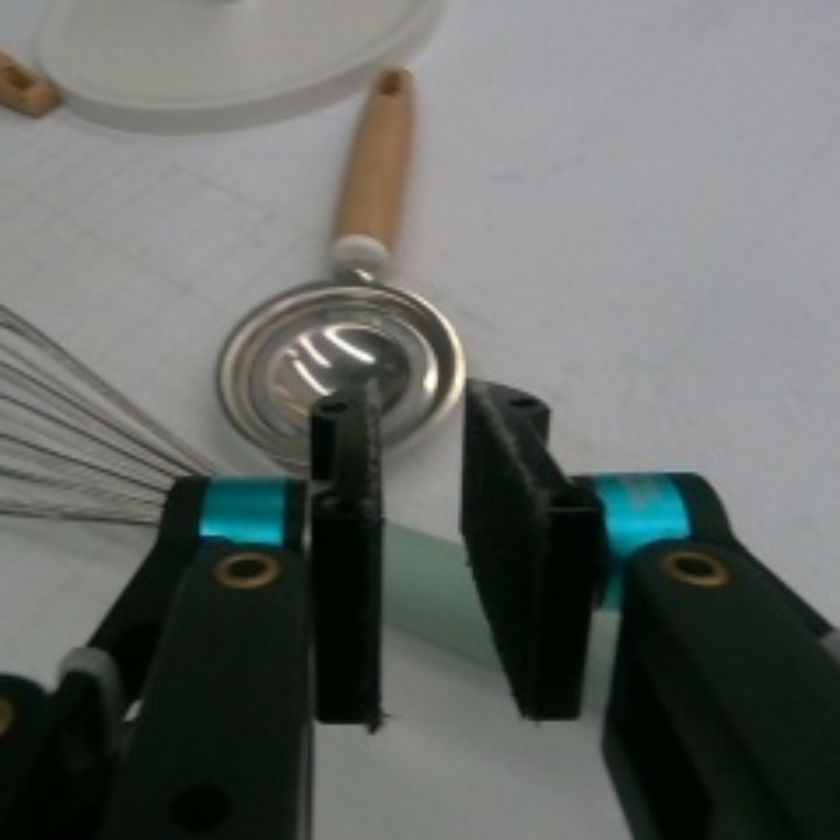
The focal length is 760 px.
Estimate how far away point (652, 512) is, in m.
0.078
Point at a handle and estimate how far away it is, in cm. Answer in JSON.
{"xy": [372, 201], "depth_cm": 25.9}
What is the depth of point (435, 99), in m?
0.324
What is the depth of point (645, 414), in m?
0.218
